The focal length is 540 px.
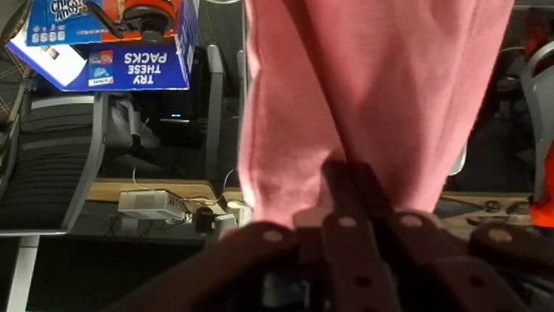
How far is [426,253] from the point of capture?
11.5cm

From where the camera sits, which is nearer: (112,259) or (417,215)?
(417,215)

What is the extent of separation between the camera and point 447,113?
170 mm

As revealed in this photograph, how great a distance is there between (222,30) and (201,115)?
0.46 metres

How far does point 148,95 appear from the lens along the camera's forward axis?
2347mm

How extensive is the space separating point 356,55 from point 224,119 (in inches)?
106.39

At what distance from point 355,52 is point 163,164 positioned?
2.27 meters

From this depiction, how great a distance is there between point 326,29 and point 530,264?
0.09m

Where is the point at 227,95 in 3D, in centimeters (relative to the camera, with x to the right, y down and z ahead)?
(-27.2, -33.1, 288.1)

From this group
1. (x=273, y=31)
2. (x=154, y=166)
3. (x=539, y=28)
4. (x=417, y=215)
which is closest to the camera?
(x=417, y=215)

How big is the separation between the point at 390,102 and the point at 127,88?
0.83 m

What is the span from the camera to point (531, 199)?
199.9cm

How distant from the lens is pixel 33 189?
81.83 inches

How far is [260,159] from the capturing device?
170 mm

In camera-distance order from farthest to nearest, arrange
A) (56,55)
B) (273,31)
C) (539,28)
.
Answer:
(539,28), (56,55), (273,31)

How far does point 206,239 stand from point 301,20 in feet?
9.06

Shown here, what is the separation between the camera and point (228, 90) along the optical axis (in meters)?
2.89

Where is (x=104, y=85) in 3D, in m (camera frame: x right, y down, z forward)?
(-0.310, -0.127, 0.937)

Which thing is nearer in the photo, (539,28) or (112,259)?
(539,28)

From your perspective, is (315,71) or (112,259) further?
(112,259)

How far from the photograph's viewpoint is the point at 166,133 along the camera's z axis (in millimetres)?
2478

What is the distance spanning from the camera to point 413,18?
0.16m

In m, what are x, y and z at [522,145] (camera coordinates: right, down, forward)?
(1.148, -0.051, 2.574)
